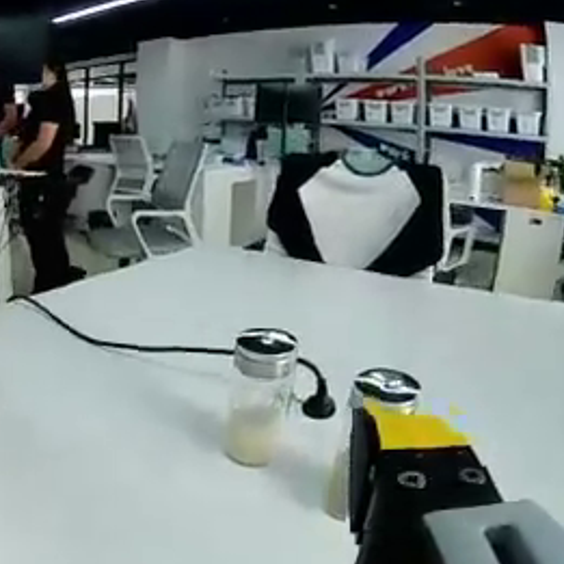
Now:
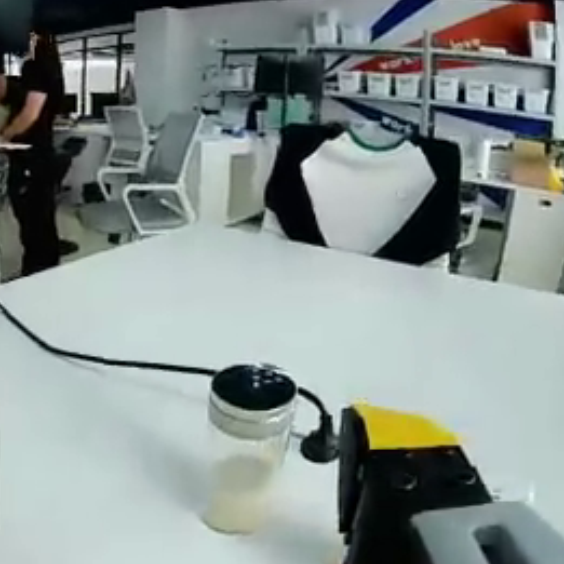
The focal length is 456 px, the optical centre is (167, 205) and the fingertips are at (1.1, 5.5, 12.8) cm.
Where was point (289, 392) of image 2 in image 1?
[293, 349]
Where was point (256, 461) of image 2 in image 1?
[269, 408]
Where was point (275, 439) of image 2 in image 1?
[282, 391]
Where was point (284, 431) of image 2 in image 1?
[287, 388]
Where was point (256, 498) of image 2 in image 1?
[270, 433]
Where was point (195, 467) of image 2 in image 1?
[218, 423]
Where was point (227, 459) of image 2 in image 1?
[247, 408]
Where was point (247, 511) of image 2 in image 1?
[262, 444]
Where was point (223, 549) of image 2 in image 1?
[245, 477]
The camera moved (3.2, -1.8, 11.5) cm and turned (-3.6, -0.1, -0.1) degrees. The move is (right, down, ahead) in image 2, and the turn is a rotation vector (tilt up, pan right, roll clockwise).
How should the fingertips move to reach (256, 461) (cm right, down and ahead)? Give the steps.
In image 1: (269, 408)
Lens distortion: too large to triangulate
Depth ≈ 23.9 cm
Right of the camera ≈ 5.3 cm
Down from the camera ≈ 15.4 cm
Offset = (right, down, depth) - fingertips = (5.3, 15.4, 23.9) - (1.1, 5.5, 12.8) = (4.2, 9.9, 11.1) cm
Would the fingertips close on that exact spot? no
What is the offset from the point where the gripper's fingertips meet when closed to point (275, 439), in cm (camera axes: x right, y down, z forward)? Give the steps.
In image 1: (282, 391)
Lens distortion: too large to triangulate
Depth ≈ 23.9 cm
Right of the camera ≈ 6.4 cm
Down from the camera ≈ 13.9 cm
Offset = (right, down, depth) - fingertips = (6.4, 13.9, 23.9) - (1.1, 5.5, 12.8) = (5.3, 8.4, 11.1) cm
Would the fingertips close on that exact spot? no
